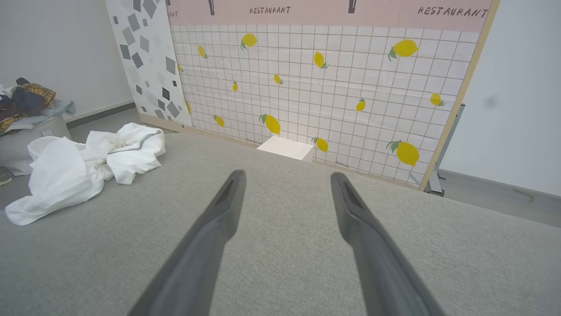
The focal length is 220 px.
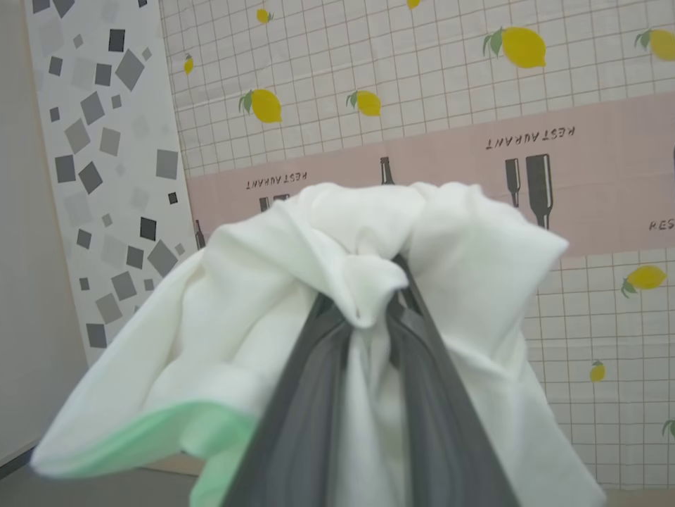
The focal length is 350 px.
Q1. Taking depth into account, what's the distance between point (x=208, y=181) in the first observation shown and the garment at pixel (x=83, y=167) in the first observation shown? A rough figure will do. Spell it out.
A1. Twenty centimetres

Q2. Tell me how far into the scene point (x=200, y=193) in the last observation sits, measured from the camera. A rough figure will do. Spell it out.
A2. Ninety-seven centimetres

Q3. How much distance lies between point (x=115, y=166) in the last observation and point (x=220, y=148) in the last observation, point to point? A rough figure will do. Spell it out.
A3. Thirty-nine centimetres

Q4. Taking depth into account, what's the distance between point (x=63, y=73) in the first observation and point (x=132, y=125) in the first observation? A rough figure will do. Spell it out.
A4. One hundred fifty-eight centimetres

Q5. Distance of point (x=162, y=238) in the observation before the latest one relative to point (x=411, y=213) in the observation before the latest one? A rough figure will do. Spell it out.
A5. Thirty-seven centimetres

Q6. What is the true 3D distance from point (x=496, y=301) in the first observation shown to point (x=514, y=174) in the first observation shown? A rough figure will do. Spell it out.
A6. Ninety-five centimetres

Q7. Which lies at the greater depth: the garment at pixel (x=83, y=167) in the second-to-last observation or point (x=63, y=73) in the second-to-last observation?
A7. Point (x=63, y=73) in the second-to-last observation

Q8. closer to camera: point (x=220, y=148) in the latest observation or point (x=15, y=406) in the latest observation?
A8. Point (x=220, y=148) in the latest observation

